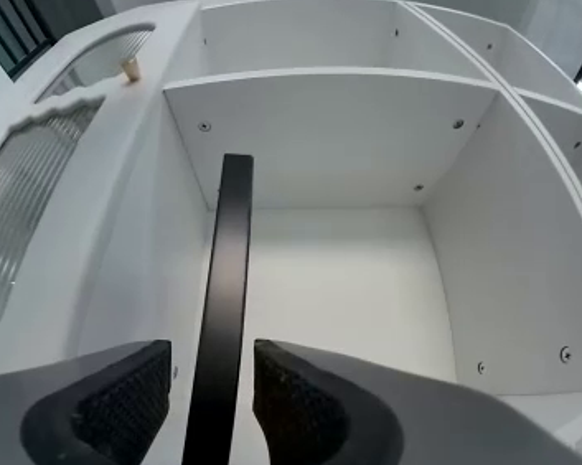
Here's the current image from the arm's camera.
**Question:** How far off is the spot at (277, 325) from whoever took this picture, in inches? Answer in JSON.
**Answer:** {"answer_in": 13.7}

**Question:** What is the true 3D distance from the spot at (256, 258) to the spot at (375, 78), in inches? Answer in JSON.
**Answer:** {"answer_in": 11.3}

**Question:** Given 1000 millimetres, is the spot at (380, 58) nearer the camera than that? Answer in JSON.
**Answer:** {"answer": true}

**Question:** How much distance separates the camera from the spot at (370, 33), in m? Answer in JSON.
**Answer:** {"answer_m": 0.440}

